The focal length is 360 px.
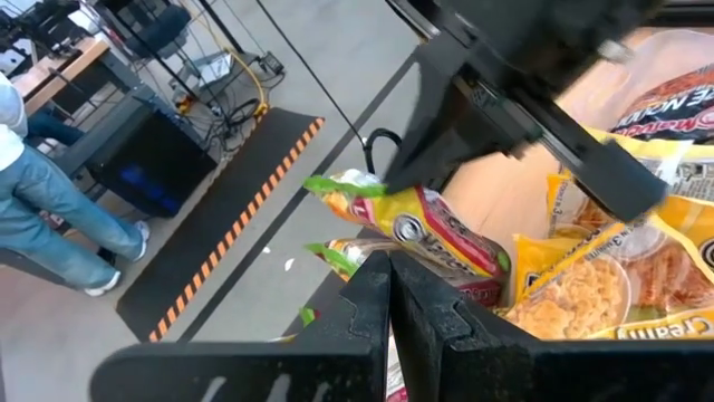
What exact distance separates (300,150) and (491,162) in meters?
1.685

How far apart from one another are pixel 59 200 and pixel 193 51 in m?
1.742

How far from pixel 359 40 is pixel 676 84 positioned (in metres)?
2.314

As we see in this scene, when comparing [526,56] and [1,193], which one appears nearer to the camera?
[526,56]

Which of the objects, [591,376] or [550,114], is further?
[550,114]

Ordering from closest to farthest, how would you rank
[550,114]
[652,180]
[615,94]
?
[652,180] → [550,114] → [615,94]

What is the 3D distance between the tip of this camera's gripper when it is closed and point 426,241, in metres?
0.110

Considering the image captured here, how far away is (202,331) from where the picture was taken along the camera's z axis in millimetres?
1614

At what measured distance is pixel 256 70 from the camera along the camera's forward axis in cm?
272.1

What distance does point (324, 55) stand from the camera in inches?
98.01

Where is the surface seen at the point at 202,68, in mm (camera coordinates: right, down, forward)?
(-1242, -1069, 2833)

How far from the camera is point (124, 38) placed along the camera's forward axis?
7.568ft

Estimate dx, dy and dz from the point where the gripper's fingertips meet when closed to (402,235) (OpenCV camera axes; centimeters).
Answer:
(1.5, -0.1, 10.6)

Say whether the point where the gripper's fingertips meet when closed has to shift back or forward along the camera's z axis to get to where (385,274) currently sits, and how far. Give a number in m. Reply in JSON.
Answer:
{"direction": "back", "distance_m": 0.025}

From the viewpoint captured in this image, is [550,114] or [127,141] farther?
[127,141]

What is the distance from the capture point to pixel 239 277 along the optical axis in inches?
66.98

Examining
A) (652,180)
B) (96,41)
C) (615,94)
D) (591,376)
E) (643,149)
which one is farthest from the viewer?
(96,41)

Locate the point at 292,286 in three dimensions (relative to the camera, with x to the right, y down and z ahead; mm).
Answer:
(-285, 350, 1541)

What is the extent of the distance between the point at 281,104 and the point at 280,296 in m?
1.351

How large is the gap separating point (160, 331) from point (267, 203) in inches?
31.04

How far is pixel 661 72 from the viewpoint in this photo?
397 mm

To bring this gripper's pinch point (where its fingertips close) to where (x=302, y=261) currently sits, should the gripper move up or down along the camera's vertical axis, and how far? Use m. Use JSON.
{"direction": "down", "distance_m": 0.234}

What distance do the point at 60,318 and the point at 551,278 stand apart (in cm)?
272.0

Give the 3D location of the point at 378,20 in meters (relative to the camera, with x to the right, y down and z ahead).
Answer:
(0.129, -1.248, 2.446)

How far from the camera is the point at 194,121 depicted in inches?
104.37

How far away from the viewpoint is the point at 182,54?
9.128ft

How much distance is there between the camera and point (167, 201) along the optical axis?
216.6 cm
